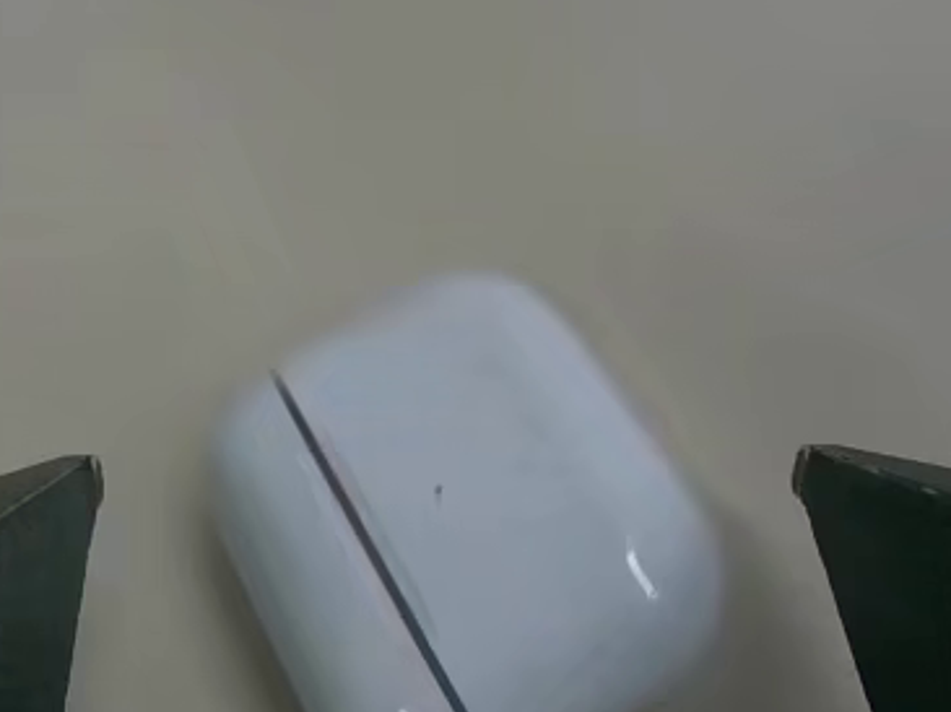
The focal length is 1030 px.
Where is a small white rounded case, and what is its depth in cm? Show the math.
Location: (476, 559)
Edge pixels: (272, 644), (646, 434)
Apparent span = √((646 - 272)² + (644 - 434)²) = 429 px
True span ≈ 4.2 cm
Distance = focal length · true span / apparent span = 1030 · 4.2 / 429 = 10.1 cm
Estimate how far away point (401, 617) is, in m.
0.10
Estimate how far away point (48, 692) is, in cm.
8.3
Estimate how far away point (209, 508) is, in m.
0.12
